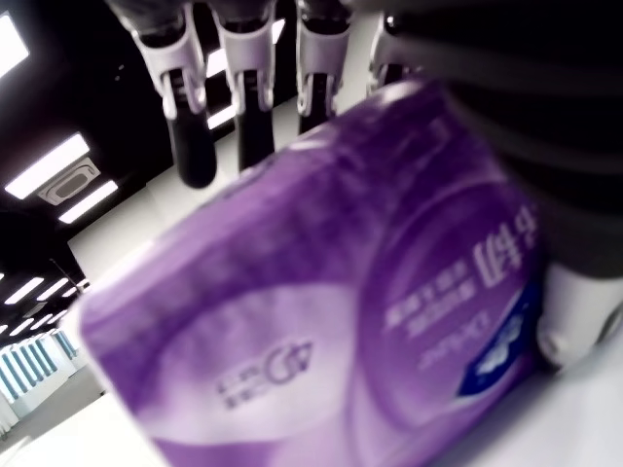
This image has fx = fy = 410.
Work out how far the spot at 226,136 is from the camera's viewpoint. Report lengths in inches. 204in
